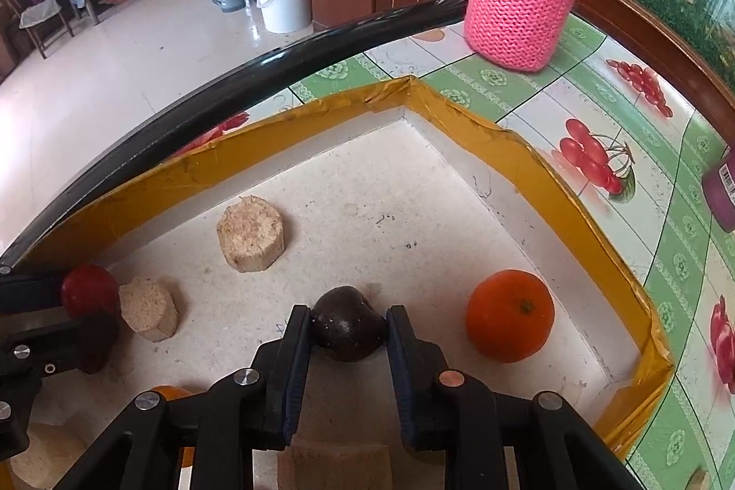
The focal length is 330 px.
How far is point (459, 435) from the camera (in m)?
0.057
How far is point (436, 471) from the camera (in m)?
0.099
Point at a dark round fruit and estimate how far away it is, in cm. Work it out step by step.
Location: (350, 330)
Opposite edges: (320, 297), (370, 354)
Apparent size = √((370 − 320)² + (354 − 297)²) = 76 px
Actual size ≈ 2.7 cm
Depth = focal length × actual size / apparent size = 330 × 2.7 / 76 = 11.7 cm
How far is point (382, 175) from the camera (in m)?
0.159
